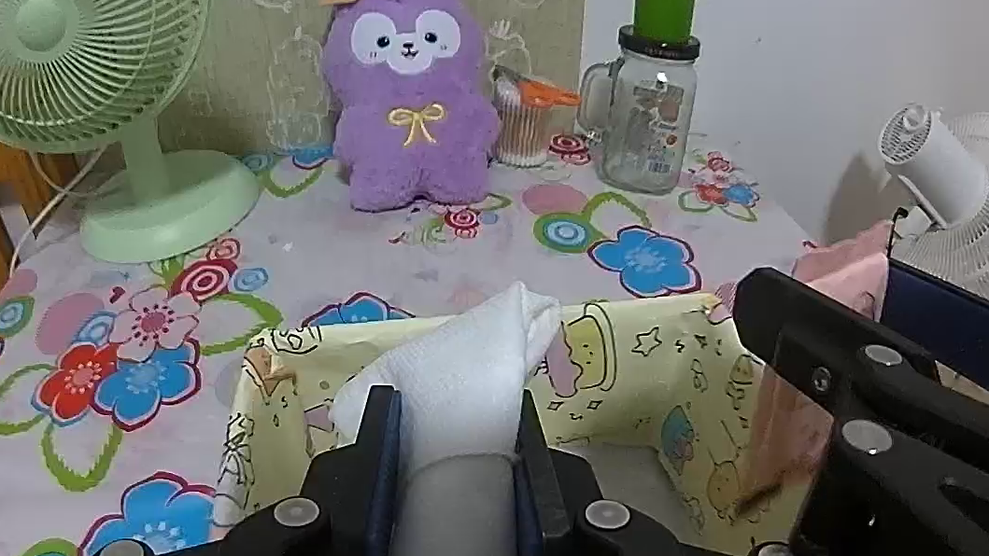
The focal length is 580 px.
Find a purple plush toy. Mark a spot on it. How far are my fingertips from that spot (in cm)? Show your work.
Where the fingertips would meet: pixel (442, 405), depth: about 13.1 cm
Purple plush toy: pixel (409, 88), depth: about 44.0 cm
Ahead = object depth - fingertip depth = 44.0 - 13.1 = 30.9 cm
Right of the fingertips: about -2.7 cm
Down from the fingertips: about -16.7 cm
Distance = sqrt(ahead^2 + right^2 + down^2) = sqrt(30.9^2 + (-2.7)^2 + (-16.7)^2) = 35.2 cm
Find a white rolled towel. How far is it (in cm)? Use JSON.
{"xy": [472, 379], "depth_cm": 10.8}
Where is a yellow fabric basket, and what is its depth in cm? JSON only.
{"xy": [635, 350], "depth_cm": 23.1}
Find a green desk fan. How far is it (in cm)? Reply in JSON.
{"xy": [74, 70], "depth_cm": 29.0}
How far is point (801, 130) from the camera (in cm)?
64.3
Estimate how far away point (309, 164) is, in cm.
54.5
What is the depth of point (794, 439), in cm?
12.8
